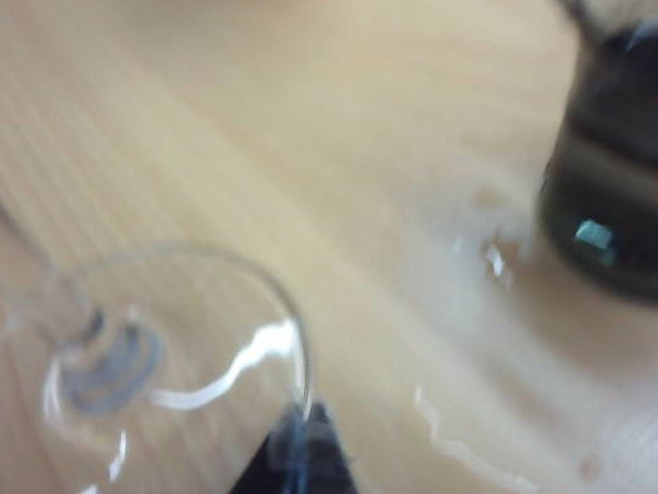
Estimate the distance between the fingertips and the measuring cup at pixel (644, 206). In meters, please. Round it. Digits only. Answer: 0.07
